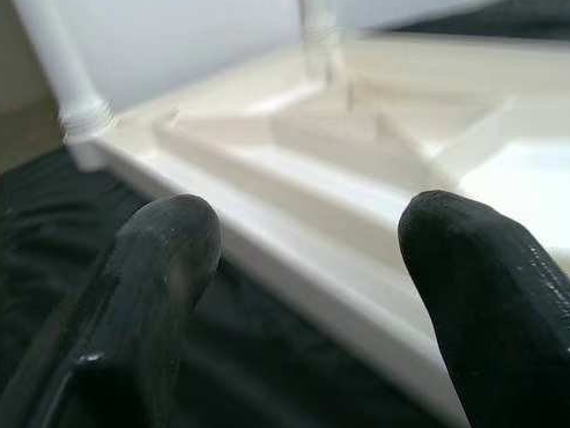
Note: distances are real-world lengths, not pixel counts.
### How far is point x=259, y=290 located from point x=312, y=44?
About 37.1 centimeters.

### What's nearer the camera in this picture, point x=272, y=161 or point x=312, y=44?
Point x=272, y=161.

### Which is at less depth: point x=354, y=354 or point x=145, y=326?
Point x=145, y=326.

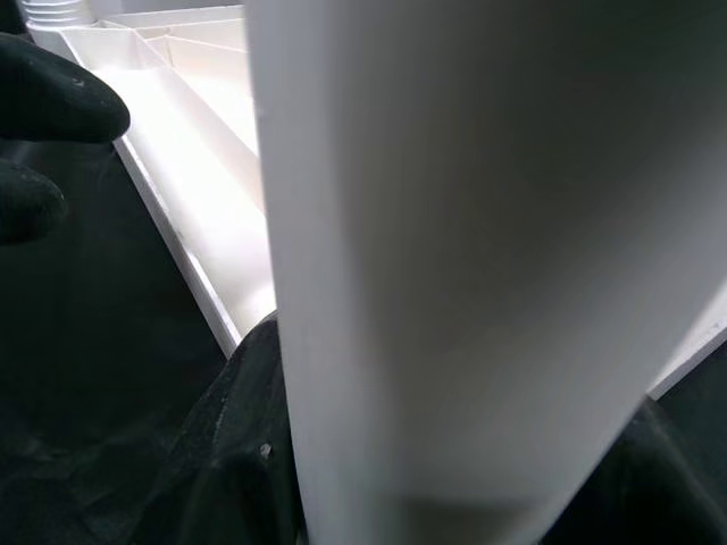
### How far is point x=317, y=492 located from point x=122, y=453?
About 10.7 centimeters.

### What's nearer the camera in this picture, point x=633, y=101 or point x=309, y=172?
Point x=633, y=101.

### Which is at less depth: point x=122, y=453 or point x=317, y=492?
Point x=317, y=492.

